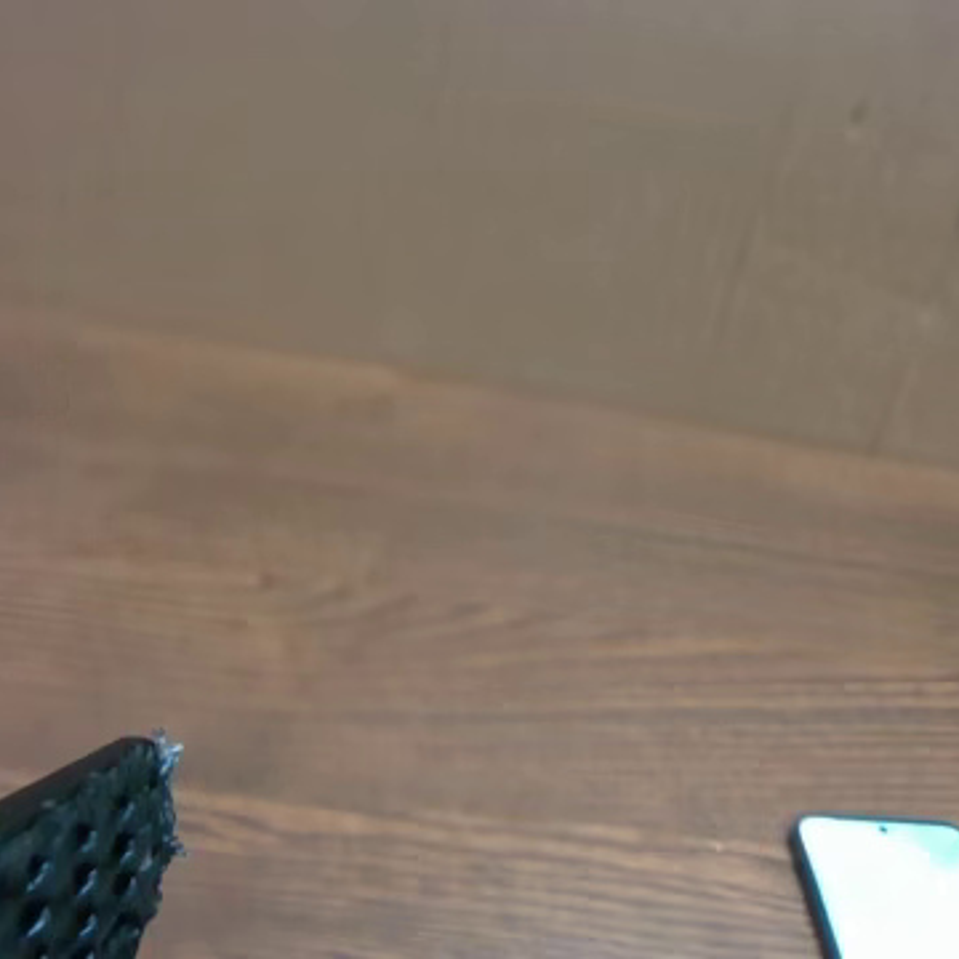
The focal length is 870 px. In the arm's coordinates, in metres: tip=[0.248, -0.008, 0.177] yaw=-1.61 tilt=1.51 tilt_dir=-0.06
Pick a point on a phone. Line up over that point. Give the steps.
Phone: pixel (904, 901)
Where the gripper would land: below the image
Error right in the image ≈ 0.163 m
Error up in the image ≈ 0.131 m
Image right, in the arm's axes = (cos(yaw), sin(yaw)) = (cos(-1.61), sin(-1.61)) = (-0.039, -0.999)
Image up, in the arm's axes = (-sin(yaw), cos(yaw)) = (0.999, -0.039)
Move = error right * image right + error up * image up = 0.163 * (-0.039, -0.999) + 0.131 * (0.999, -0.039) = (0.125, -0.168) m
New position = tip + move = (0.248, -0.008) + (0.125, -0.168) = (0.373, -0.176) m
Length of the move = sqrt(0.125^2 + (-0.168)^2) = 0.209 m
Lined up before moving (within 0.02 m)? 0.209 >= 0.02, so no
